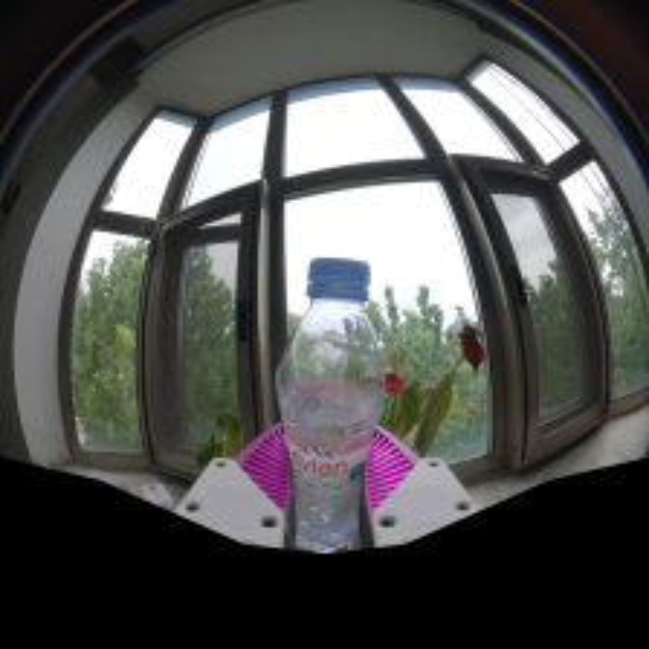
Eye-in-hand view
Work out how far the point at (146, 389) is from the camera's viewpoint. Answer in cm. approximately 72.6 cm
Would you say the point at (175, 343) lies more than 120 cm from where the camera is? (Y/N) N
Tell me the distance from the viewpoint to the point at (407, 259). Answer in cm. approximately 70.3 cm
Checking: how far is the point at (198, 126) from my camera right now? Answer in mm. approximately 1095 mm
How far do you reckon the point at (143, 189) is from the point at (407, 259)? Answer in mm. approximately 1248 mm
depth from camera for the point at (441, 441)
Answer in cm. approximately 58.1 cm
